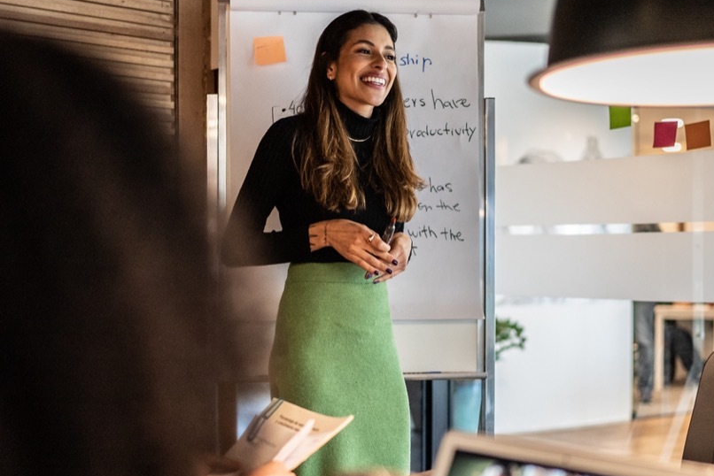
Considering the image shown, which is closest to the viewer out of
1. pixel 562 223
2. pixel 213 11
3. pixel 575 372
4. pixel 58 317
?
pixel 58 317

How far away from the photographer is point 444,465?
1.05 m

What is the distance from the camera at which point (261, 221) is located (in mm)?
2780

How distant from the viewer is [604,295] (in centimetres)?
403

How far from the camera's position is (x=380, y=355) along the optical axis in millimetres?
2751

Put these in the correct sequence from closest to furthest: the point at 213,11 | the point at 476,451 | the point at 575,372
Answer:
the point at 476,451 → the point at 213,11 → the point at 575,372

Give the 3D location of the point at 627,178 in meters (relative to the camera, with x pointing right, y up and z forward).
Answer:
(1.10, 0.24, 4.00)

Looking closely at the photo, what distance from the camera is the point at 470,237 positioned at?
3.46 meters

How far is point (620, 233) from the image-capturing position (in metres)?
4.00

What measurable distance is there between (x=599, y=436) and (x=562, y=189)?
1.65 m

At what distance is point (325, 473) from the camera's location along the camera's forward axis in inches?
104

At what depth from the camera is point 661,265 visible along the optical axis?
3.86 meters

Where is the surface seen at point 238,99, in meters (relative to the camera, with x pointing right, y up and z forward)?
(-0.40, 0.47, 3.30)

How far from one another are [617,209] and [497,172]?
75 centimetres

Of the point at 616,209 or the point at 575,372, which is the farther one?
the point at 575,372

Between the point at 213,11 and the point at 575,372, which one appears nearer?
the point at 213,11

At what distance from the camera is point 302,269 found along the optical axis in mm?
2725

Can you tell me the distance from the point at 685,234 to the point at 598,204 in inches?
16.4

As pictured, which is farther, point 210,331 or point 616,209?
point 616,209

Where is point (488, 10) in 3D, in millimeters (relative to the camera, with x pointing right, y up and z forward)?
(709, 1231, 5291)

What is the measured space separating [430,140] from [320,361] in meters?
1.09

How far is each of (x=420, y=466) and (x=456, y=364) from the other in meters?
0.63

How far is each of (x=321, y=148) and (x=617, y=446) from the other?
2.96 metres
